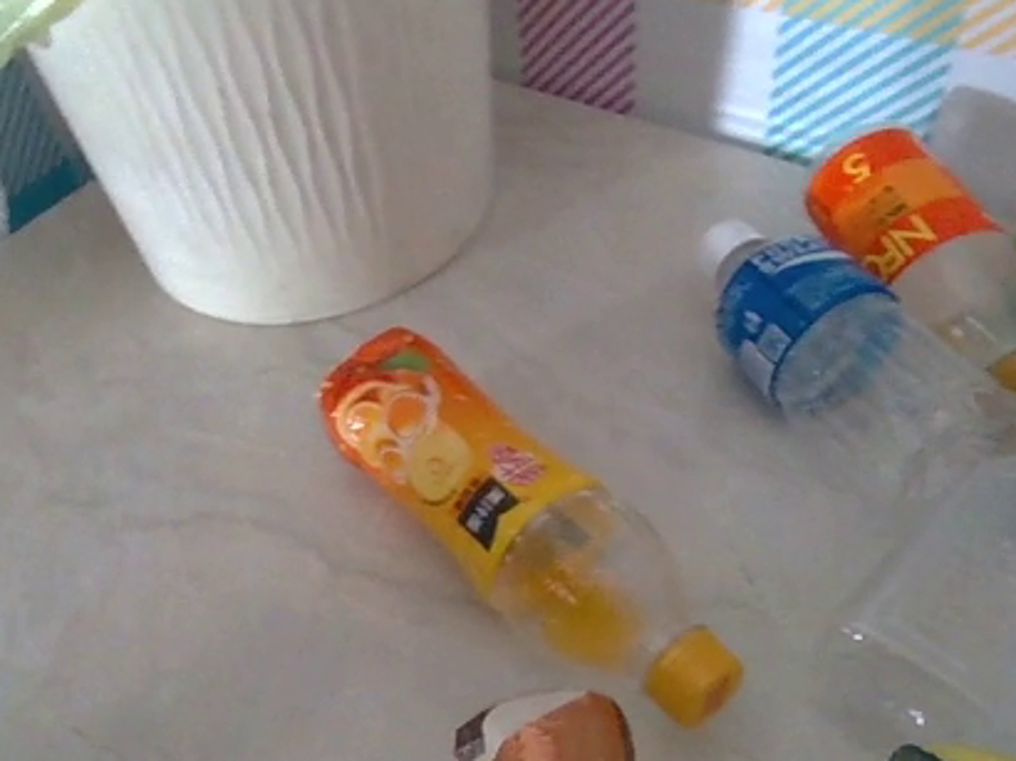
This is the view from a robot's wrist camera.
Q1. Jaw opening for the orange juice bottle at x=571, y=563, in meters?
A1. Roughly 0.058 m

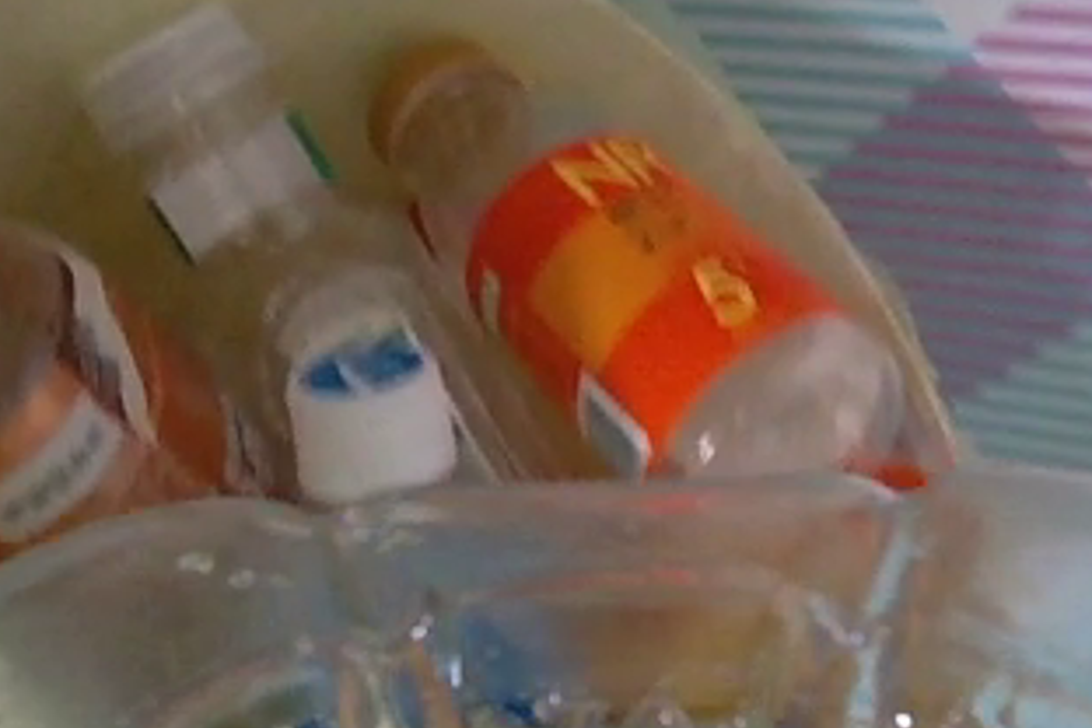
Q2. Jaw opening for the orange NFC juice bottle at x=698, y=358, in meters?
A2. Roughly 0.054 m

